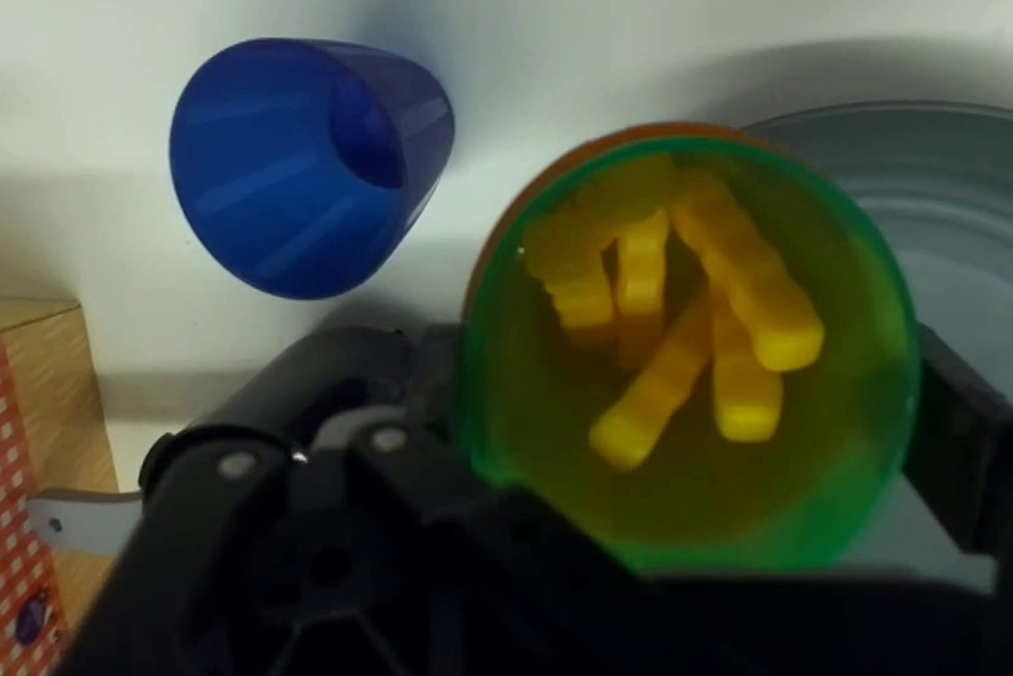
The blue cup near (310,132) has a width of 8 cm.
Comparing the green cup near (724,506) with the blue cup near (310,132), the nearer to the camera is the green cup.
